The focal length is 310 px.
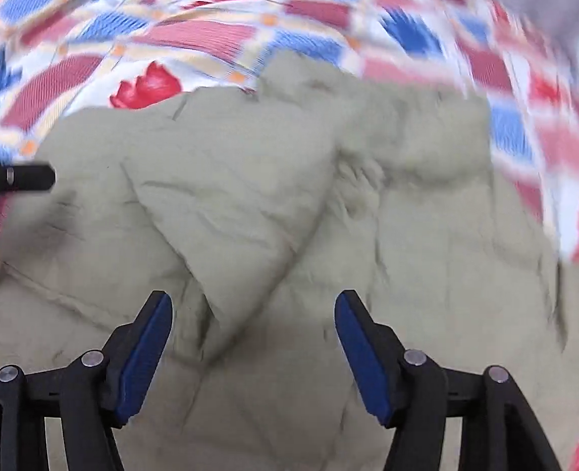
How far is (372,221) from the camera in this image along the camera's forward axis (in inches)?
8.84

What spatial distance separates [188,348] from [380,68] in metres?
0.39

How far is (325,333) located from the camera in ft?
0.61

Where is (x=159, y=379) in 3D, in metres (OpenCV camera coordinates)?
(-0.077, 0.090, 0.165)

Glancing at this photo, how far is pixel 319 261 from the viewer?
20.5cm

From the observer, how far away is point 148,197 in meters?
0.21

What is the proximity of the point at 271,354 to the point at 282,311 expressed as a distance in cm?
2.8

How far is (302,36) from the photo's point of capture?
0.36m

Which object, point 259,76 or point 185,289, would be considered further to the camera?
point 259,76

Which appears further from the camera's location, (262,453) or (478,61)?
(478,61)

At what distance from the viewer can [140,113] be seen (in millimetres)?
238

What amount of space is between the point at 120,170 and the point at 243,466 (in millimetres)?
230

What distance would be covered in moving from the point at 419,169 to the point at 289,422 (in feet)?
0.73

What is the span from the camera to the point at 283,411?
0.17m

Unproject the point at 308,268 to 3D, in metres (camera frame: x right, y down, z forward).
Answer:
(0.013, 0.021, 0.202)

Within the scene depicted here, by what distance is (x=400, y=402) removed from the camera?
6.7 centimetres

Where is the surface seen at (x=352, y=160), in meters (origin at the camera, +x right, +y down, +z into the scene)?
(0.055, -0.063, 0.260)

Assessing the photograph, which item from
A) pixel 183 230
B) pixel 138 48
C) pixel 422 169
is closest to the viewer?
pixel 183 230

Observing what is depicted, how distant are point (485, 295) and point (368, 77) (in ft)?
0.95

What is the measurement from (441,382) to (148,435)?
16.6cm

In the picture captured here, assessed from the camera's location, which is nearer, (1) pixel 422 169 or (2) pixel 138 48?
(1) pixel 422 169

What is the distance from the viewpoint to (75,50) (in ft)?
1.04

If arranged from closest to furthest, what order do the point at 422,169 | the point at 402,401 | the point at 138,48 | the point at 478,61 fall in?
the point at 402,401 < the point at 422,169 < the point at 138,48 < the point at 478,61
